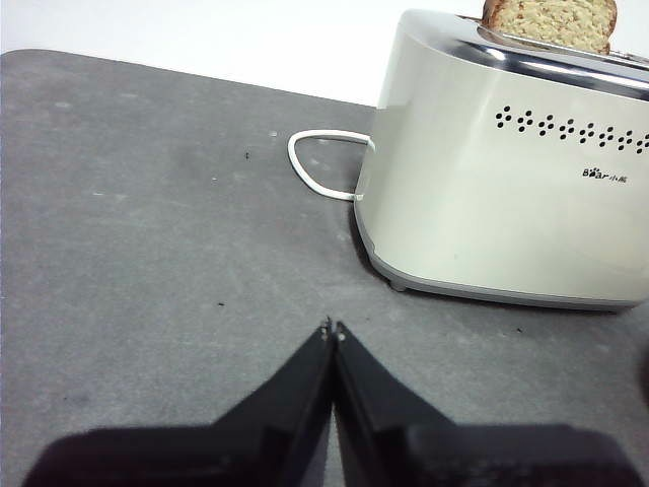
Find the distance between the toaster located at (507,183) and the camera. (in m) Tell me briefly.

The z-distance from the camera to the toaster located at (507,183) is 0.294 m.

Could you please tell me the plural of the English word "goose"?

Geese

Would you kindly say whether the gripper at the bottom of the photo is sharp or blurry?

It is rather blurry.

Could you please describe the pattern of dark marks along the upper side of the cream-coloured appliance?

It is a row of small dark dots arranged in repeating clusters.

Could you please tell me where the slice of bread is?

The slice of bread is sticking out of the top of the toaster.

